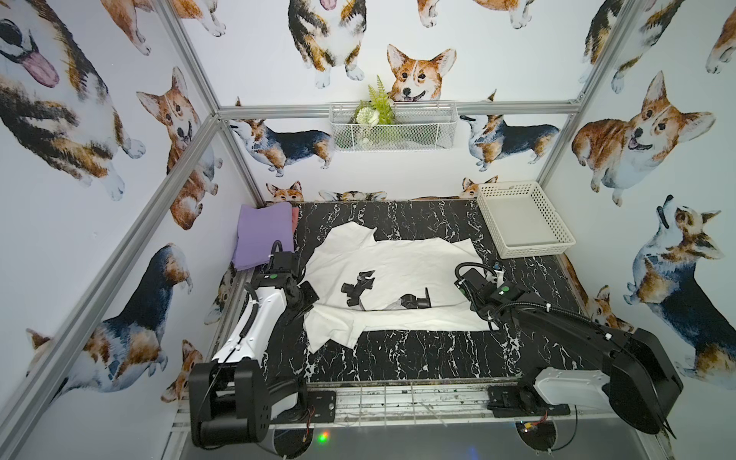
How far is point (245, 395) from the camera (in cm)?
40.6
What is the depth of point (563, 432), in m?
0.71
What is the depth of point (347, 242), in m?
1.11
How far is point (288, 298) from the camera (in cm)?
61.4
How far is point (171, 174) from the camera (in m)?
0.73
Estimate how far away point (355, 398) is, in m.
0.77
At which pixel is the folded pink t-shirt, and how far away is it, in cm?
(295, 211), 118.3 cm
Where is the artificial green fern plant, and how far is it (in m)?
(374, 120), 0.829 m
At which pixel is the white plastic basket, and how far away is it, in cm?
(522, 221), 112.5 cm
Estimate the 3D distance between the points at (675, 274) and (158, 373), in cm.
124.8
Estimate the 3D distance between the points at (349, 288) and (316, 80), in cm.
67.4
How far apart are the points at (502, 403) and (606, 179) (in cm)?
72.6
